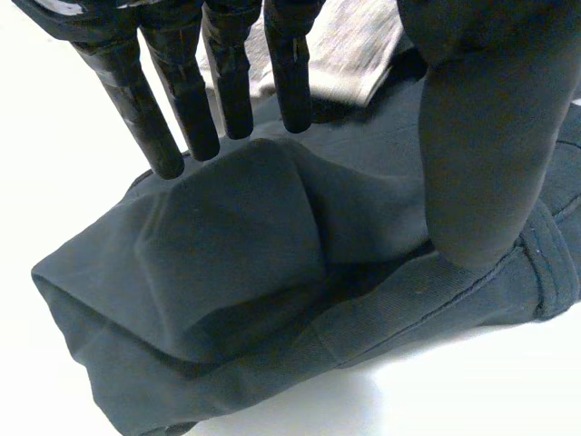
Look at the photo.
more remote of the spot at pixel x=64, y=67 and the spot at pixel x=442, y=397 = the spot at pixel x=64, y=67
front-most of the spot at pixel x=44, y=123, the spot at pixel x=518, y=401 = the spot at pixel x=518, y=401
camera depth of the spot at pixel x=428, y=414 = 9.8 inches
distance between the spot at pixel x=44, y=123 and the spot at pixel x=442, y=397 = 27.0 inches
